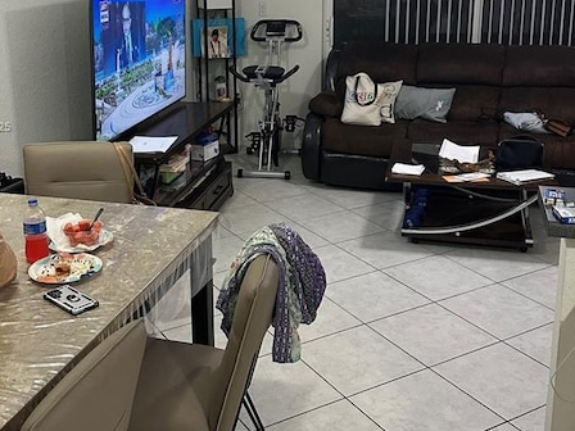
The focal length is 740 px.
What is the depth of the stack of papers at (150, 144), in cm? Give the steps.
Edge pixels: (128, 142), (174, 143)
True size ≈ 26.5 cm
Size in pixels = √((174 − 128)² + (143 − 142)²) = 46 px
Depth = focal length × true size ÷ size in pixels = 740 × 26.5 ÷ 46 = 426.3 cm
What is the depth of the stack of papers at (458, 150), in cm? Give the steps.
Edge pixels: (439, 149), (479, 157)
True size ≈ 24.7 cm
Size in pixels = √((479 − 439)² + (157 − 149)²) = 41 px
Depth = focal length × true size ÷ size in pixels = 740 × 24.7 ÷ 41 = 445.8 cm
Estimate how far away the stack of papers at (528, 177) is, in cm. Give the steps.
Edge pixels: (497, 179), (552, 174)
True size ≈ 31.8 cm
Size in pixels = √((552 − 497)² + (179 − 174)²) = 55 px
Depth = focal length × true size ÷ size in pixels = 740 × 31.8 ÷ 55 = 427.9 cm
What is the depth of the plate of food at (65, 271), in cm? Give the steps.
Edge pixels: (27, 271), (103, 264)
True size ≈ 23.1 cm
Size in pixels = √((103 − 27)² + (271 − 264)²) = 76 px
Depth = focal length × true size ÷ size in pixels = 740 × 23.1 ÷ 76 = 224.9 cm
